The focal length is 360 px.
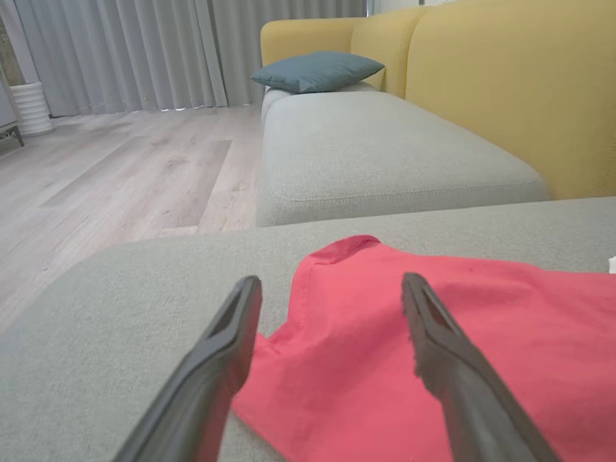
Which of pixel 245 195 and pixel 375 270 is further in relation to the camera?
pixel 245 195

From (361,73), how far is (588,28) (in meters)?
1.196

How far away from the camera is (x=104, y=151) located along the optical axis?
233.3 centimetres

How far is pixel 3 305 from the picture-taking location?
96.1cm

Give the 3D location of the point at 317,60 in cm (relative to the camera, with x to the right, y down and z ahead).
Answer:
(4.8, -80.9, 174.1)

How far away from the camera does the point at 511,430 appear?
0.054 meters

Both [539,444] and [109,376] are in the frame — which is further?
[109,376]

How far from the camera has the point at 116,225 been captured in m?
1.353

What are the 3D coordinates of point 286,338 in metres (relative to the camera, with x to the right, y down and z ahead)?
(-0.015, 0.076, 0.250)

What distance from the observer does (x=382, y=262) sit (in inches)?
11.25

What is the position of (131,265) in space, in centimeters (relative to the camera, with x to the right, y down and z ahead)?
(-19.6, 3.9, 40.3)

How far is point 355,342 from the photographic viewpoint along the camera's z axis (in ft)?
0.701

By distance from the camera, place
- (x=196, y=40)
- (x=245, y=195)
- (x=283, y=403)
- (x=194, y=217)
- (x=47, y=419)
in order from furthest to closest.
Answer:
1. (x=196, y=40)
2. (x=245, y=195)
3. (x=194, y=217)
4. (x=47, y=419)
5. (x=283, y=403)

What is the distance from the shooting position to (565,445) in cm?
14.7

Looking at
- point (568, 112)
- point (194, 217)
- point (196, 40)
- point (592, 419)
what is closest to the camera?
point (592, 419)

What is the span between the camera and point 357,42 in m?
2.399

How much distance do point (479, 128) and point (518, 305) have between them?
2.849 ft

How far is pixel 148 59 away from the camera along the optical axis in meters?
3.435

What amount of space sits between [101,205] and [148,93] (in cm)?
245.2

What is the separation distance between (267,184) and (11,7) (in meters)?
3.850

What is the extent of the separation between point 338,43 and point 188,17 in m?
1.543

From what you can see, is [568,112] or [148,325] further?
[568,112]

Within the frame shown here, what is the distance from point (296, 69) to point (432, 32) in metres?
0.632
